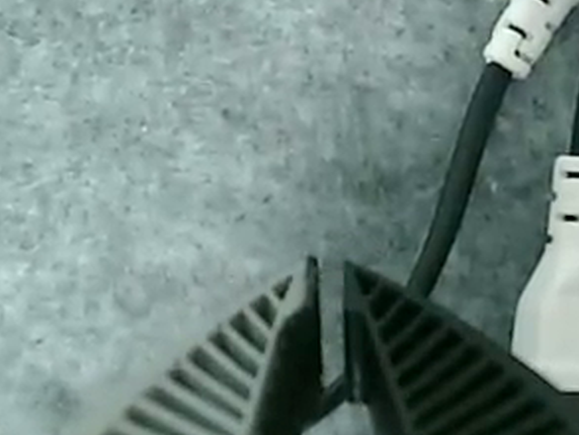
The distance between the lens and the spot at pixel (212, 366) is 0.104 meters.
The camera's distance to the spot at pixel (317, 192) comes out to 0.137 meters.
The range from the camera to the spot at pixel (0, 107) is 0.140 meters.
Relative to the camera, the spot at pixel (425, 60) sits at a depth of 0.136 meters.
